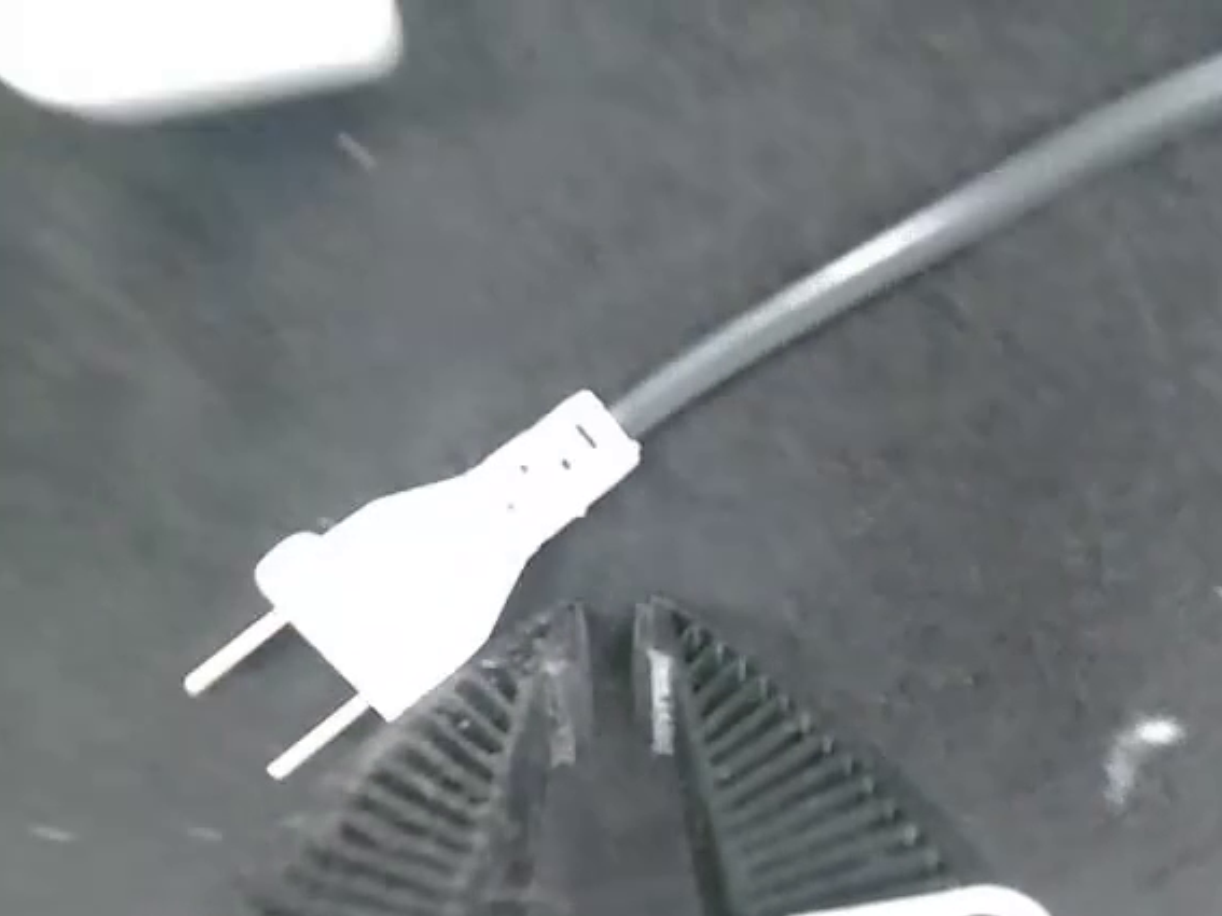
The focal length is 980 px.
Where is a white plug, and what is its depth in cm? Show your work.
Position in the image: (399, 593)
Edges: (364, 507), (475, 649)
Span in the image = √((475 − 364)² + (649 − 507)²) = 180 px
Physical span ≈ 2.1 cm
Depth = focal length × physical span ÷ span in the image = 980 × 2.1 ÷ 180 = 11.4 cm
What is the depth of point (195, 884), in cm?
12.0
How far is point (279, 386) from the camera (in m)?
0.103
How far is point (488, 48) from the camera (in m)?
0.096
